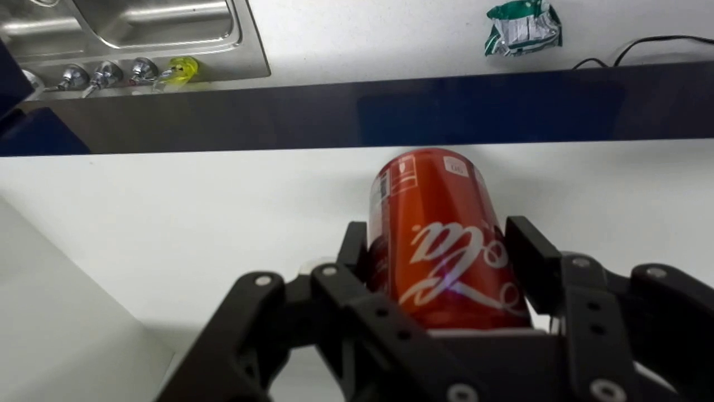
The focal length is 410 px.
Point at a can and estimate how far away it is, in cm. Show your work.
Pixel: (435, 190)
Edges: (371, 272), (499, 229)
Size in the image = sqrt((499 - 371)**2 + (272 - 229)**2) = 135 px
Physical size ~ 5.0 cm
Depth = focal length * physical size / size in the image = 410 * 5.0 / 135 = 15.2 cm
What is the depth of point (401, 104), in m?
0.255
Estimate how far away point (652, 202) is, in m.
0.227
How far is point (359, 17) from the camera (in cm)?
83.4
